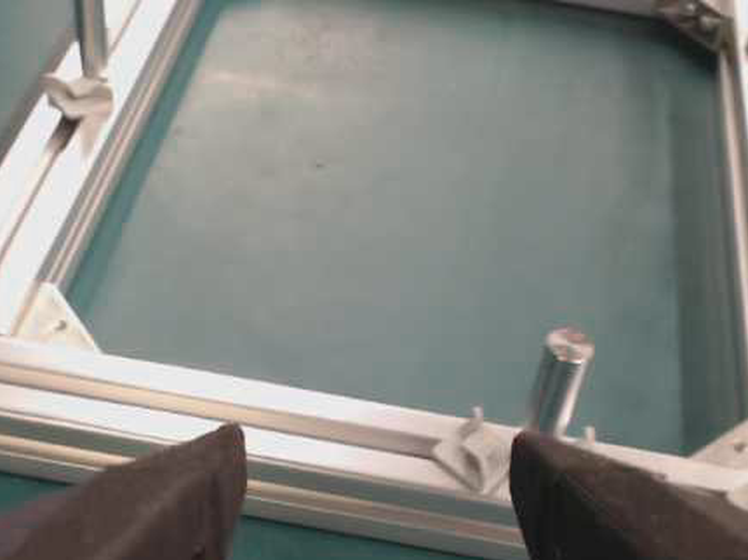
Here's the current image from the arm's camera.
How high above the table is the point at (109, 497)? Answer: 20.4 cm
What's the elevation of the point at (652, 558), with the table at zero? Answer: 21.6 cm
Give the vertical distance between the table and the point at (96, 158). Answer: 2.4 cm
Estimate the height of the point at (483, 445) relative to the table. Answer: 3.2 cm
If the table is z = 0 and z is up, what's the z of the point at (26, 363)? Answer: 2.7 cm
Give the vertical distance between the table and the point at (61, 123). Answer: 2.3 cm
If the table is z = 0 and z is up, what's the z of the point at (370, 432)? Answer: 2.4 cm
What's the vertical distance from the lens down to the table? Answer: 28.3 cm
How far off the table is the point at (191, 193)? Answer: 0.0 cm
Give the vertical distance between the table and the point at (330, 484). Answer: 2.0 cm
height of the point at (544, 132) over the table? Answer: 0.0 cm
